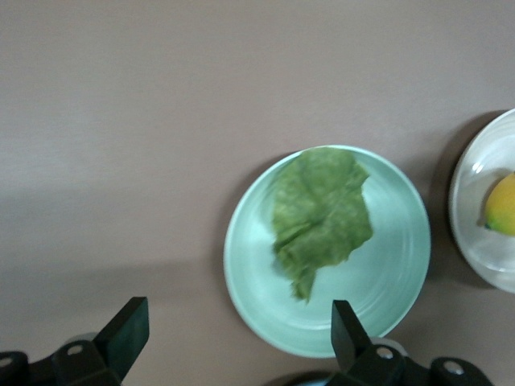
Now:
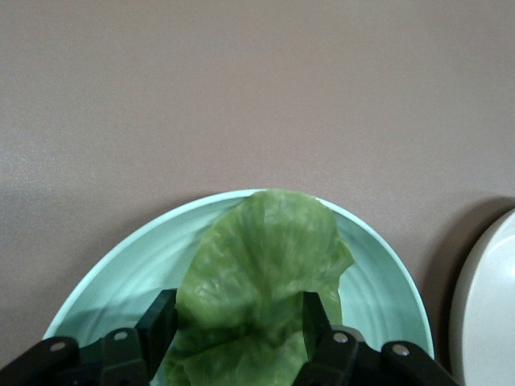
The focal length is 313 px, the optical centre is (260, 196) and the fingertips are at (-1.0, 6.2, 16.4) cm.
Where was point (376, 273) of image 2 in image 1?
[385, 178]
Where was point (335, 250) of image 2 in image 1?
[354, 172]
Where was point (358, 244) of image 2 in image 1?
[370, 165]
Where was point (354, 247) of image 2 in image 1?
[368, 167]
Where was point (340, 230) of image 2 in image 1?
[358, 160]
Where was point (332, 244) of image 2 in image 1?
[352, 169]
